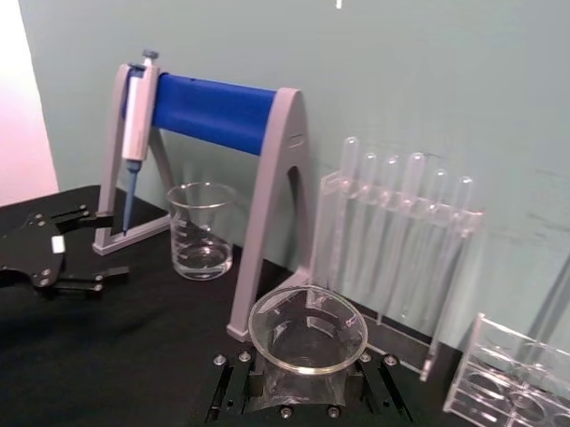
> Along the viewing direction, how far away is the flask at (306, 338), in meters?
Depth: 0.163 m.
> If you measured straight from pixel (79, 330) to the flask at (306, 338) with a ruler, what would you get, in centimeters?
That's roughly 35.4 cm.
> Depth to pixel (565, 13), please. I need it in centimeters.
28.6 cm, roughly.
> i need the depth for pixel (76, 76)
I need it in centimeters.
About 75.6 cm from the camera.
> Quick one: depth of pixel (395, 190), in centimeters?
Roughly 36.4 cm.
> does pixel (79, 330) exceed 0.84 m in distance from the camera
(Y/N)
N.
